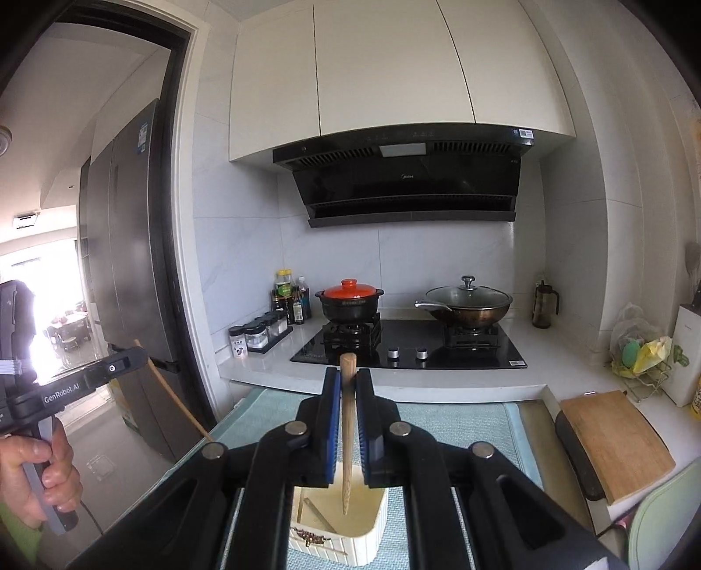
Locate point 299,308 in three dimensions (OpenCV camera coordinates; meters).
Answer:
(-0.217, 0.026, 1.222)

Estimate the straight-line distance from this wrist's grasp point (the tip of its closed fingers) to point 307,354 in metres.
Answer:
0.787

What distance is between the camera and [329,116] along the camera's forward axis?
0.724 m

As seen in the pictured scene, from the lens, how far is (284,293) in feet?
3.898

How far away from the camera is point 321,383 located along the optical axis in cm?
73.3

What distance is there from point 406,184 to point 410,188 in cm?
2.2

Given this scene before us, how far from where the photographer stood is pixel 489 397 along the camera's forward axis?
60.4cm

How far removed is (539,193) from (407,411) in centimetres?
107.0

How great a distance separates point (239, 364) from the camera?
853 mm

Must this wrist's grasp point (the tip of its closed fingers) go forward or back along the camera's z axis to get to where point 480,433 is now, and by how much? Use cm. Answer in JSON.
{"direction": "forward", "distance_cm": 38.9}

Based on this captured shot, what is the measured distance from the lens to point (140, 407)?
1.110 meters

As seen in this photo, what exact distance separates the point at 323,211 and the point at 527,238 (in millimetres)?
914

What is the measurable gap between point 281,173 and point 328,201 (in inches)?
15.05

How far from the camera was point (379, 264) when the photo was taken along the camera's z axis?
3.928 ft

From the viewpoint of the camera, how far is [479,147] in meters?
0.707

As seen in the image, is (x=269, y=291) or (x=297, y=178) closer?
(x=297, y=178)

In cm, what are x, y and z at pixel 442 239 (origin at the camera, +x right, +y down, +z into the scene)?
(41.4, -27.7, 109.2)

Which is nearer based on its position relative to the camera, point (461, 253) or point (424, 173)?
point (424, 173)

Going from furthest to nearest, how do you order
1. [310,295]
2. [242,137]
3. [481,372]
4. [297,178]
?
1. [310,295]
2. [297,178]
3. [242,137]
4. [481,372]

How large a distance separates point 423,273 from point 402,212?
0.291 meters

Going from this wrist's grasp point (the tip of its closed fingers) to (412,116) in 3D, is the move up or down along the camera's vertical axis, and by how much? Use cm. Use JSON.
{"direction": "up", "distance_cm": 60.4}

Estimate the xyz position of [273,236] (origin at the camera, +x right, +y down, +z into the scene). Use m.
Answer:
(-0.346, -0.316, 1.212)

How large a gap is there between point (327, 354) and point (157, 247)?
68.7cm

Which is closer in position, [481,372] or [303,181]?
[481,372]

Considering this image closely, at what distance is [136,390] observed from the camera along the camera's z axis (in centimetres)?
106.3

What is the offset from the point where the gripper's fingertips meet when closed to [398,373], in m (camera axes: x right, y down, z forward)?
(0.145, 0.163, 0.607)

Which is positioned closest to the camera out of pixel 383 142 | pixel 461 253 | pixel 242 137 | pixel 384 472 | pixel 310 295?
pixel 384 472
